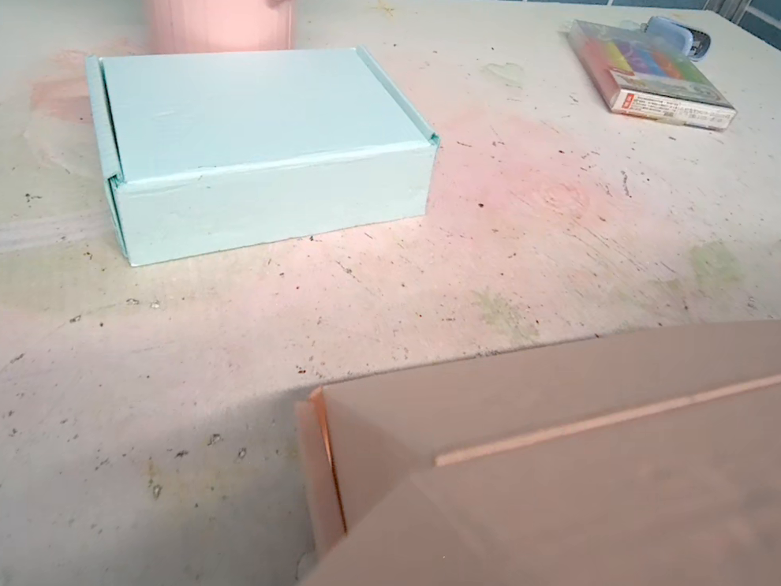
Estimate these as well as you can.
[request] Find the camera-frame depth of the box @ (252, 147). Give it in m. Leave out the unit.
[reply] 0.241
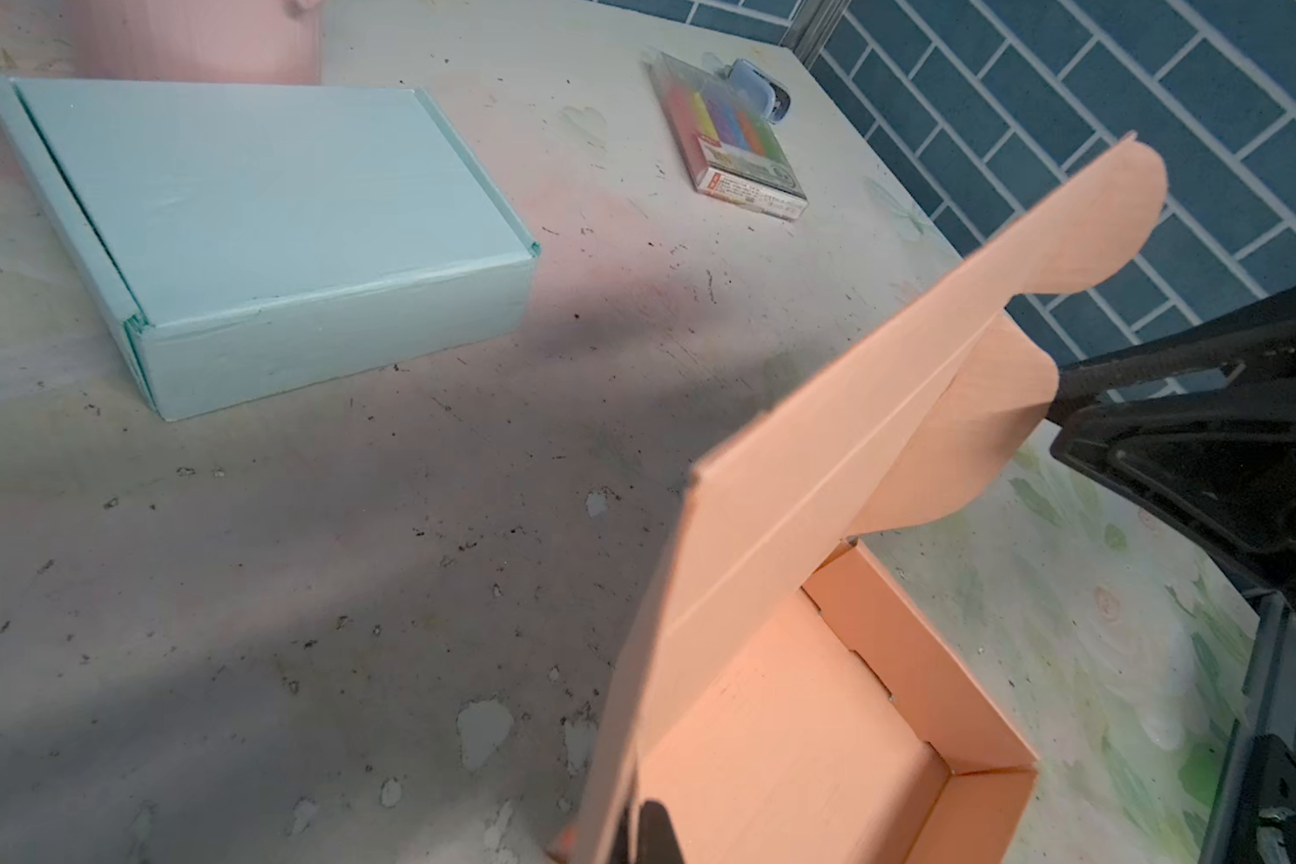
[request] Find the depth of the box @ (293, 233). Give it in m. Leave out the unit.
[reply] 0.209
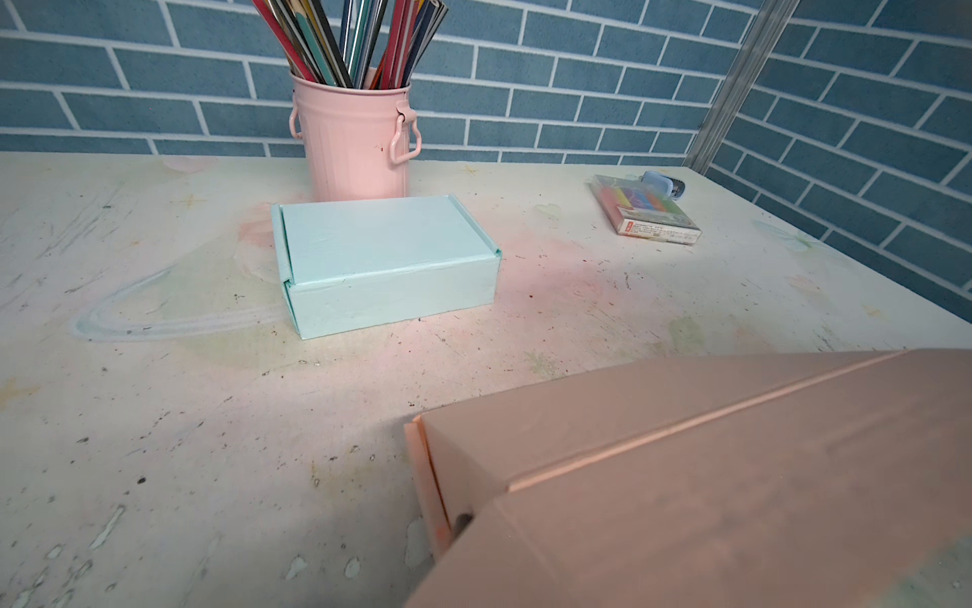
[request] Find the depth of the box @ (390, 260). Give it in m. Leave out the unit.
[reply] 0.239
